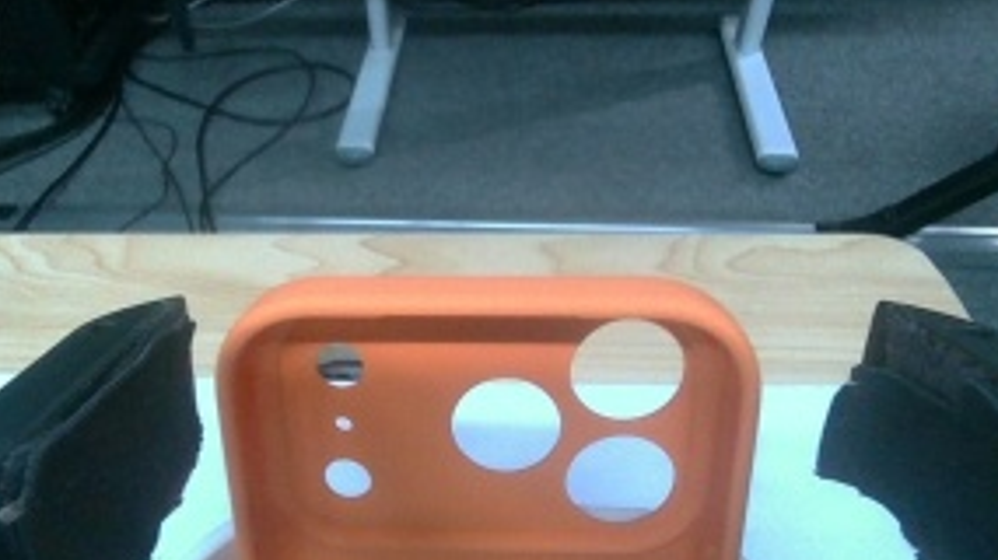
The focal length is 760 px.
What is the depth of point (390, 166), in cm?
141.4
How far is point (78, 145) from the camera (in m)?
1.483
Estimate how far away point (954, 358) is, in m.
0.078
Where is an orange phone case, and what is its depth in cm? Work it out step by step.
Location: (491, 491)
Opposite edges: (232, 498), (744, 498)
Span in pixels = 744 − 232 = 512 px
Real span ≈ 7.4 cm
Depth = focal length × real span / span in pixels = 760 × 7.4 / 512 = 11.0 cm
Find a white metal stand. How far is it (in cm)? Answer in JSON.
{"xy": [758, 89], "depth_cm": 146.6}
